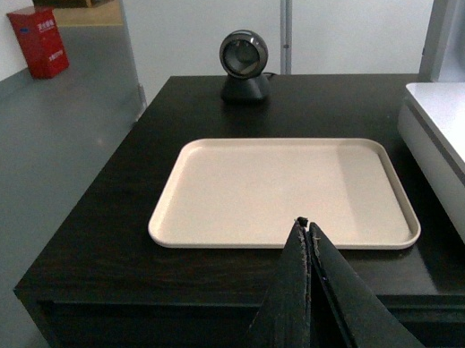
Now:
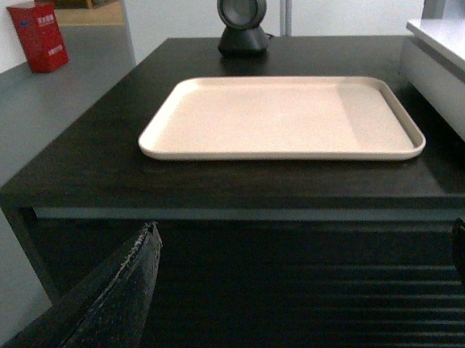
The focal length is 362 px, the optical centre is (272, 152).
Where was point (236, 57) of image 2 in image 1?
[239, 104]
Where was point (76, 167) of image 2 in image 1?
[90, 255]
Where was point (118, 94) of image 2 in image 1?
[125, 155]
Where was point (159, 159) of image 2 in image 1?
[167, 247]
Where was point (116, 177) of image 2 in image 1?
[129, 268]
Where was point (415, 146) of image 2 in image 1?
[411, 233]
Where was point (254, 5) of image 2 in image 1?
[255, 55]
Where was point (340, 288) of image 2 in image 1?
out of view
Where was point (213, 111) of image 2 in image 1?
[218, 180]
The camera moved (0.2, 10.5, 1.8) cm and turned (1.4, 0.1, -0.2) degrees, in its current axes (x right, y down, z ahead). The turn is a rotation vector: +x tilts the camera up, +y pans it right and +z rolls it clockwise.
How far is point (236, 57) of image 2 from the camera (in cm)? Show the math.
Same point in image 1: (239, 104)
Lens distortion: small
With the camera's turn undone = (239, 104) rotated by (-1.4, -0.1, 0.2) degrees = (239, 113)
Disparity in y = 113 - 57 = 56 px
Pixels from centre = 113 - 152 = -39 px
Depth = (focal length × move down - pixels from centre × move ahead) / disparity = (362 × 10.5 - (-39) × 1.8) / 56 = (3801 - (-70.2)) / 56 = 3871.2 / 56 = 69.1 cm
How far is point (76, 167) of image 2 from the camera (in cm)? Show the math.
Same point in image 1: (90, 255)
Lens distortion: small
With the camera's turn undone = (90, 255) rotated by (-1.4, -0.1, 0.2) degrees = (88, 264)
Disparity in y = 264 - 167 = 97 px
Pixels from centre = 264 - 152 = 112 px
Depth = (focal length × move down - pixels from centre × move ahead) / disparity = (362 × 10.5 - 112 × 1.8) / 97 = (3801 - 201.6) / 97 = 3599.4 / 97 = 37.1 cm
